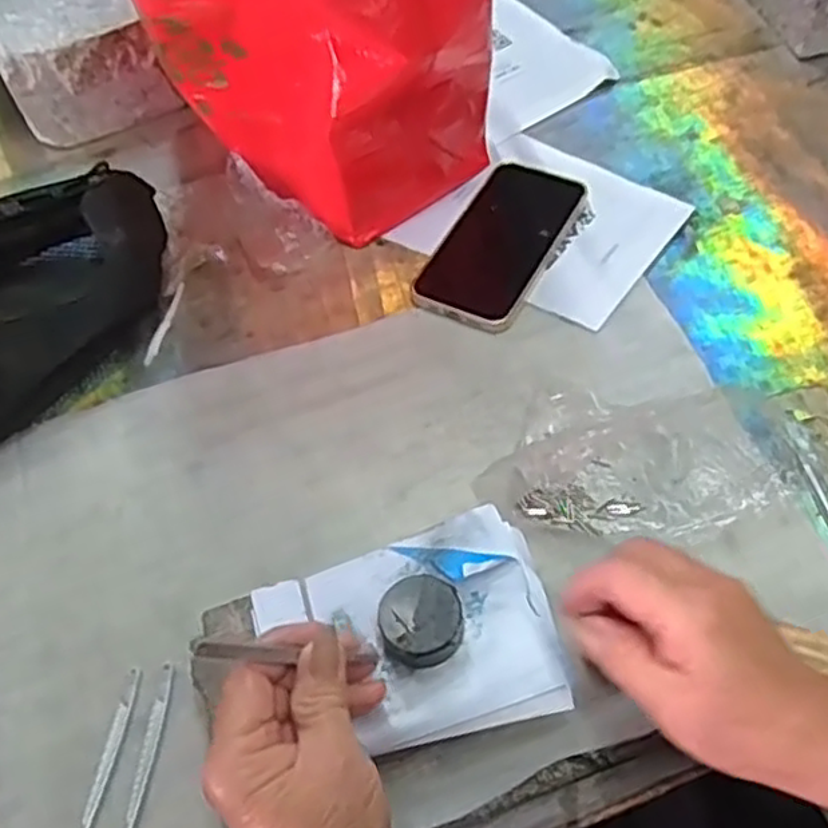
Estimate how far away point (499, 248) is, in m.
0.575
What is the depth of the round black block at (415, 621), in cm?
38.6
